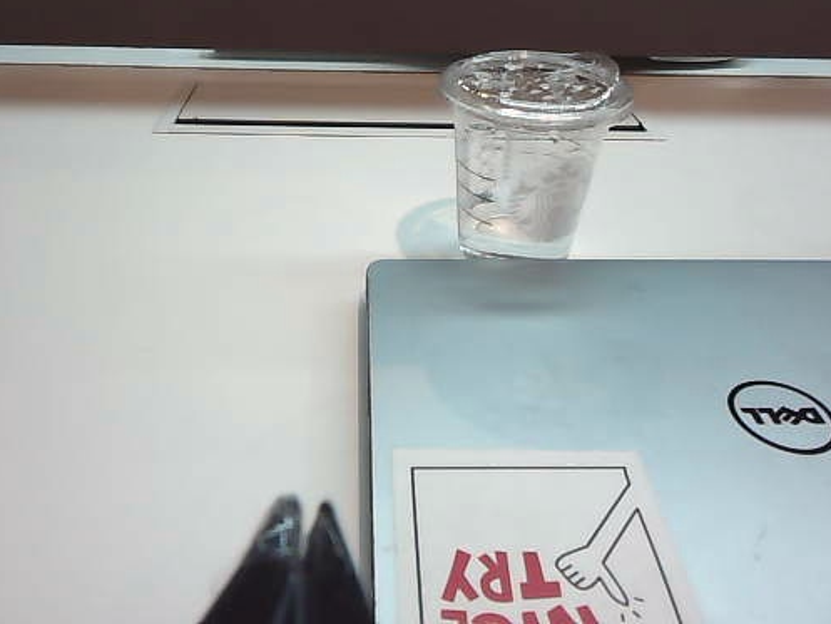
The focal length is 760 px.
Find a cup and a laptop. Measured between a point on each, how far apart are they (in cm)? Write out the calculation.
Cup: pixel (535, 112), depth ≈ 35.2 cm
Laptop: pixel (743, 377), depth ≈ 32.4 cm
Offset in the image plane ≈ 14.2 cm
Depth offset = 35.2 - 32.4 = 2.8 cm
Straight-line distance = sqrt(offset in the image plane^2 + depth offset^2) = sqrt(14.2^2 + 2.8^2) = 14.5 cm
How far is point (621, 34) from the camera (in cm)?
69.9
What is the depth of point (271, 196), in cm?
49.9
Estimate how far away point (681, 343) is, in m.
0.34
